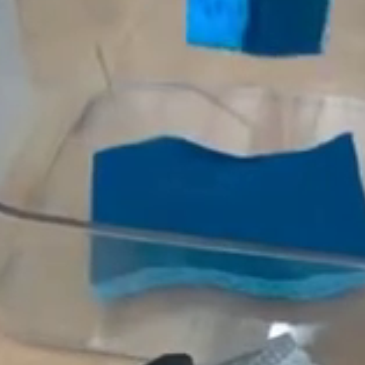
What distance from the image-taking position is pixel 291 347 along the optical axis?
0.703 ft

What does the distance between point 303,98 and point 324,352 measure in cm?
15.0

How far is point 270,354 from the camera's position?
0.214 metres

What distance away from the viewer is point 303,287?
0.206 m

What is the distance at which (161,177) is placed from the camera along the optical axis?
0.297 meters

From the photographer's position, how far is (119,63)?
1.268ft

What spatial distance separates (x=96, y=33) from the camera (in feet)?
1.325

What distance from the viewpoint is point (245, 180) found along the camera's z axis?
0.292 meters

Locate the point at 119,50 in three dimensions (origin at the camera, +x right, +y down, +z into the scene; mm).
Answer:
(-28, -65, 395)

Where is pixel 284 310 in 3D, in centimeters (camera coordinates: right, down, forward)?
(3.1, 3.9, 22.8)

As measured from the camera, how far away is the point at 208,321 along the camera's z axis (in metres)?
0.247

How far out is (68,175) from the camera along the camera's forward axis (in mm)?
339

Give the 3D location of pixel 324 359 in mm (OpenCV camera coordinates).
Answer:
(47, 59, 243)
